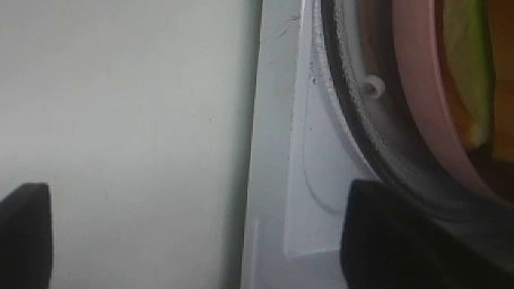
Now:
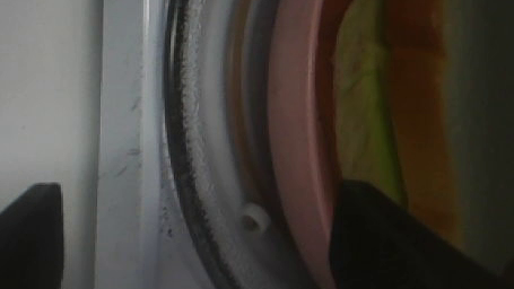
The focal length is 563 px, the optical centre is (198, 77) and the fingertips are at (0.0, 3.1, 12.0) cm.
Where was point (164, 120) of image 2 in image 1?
out of view
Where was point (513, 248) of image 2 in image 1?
out of view
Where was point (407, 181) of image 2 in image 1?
[495, 62]
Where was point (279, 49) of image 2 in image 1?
out of view
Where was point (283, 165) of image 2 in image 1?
[405, 37]
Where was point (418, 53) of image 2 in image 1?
out of view
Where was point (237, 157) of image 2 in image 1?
[363, 40]
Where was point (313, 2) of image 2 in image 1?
out of view
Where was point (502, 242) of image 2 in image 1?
out of view
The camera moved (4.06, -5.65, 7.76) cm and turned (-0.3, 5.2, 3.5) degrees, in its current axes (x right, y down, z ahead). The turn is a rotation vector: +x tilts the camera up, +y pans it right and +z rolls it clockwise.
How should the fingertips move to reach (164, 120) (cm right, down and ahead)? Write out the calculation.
Same point in image 1: out of view, so can't triangulate
Estimated depth ≈ 19.2 cm
Right of the camera = (x - centre x) × depth / focal length = (164 - 198) × 19.2 / 563 = -1.2 cm
Down from the camera = (y - centre y) × depth / focal length = (120 - 77) × 19.2 / 563 = 1.5 cm
From the fingertips = (right, down, depth) - fingertips = (-1.2, 1.5, 19.2) - (0.0, 3.1, 12.0) = (-1.2, -1.6, 7.2) cm
Between the fingers? no
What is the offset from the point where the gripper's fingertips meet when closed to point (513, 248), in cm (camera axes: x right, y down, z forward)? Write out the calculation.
Same point in image 1: out of view, so can't triangulate
Estimated depth ≈ 23.0 cm
Right of the camera ≈ 12.7 cm
Down from the camera ≈ 6.9 cm
From the fingertips = (right, down, depth) - fingertips = (12.7, 6.9, 23.0) - (0.0, 3.1, 12.0) = (12.7, 3.8, 11.0) cm
Between the fingers? no
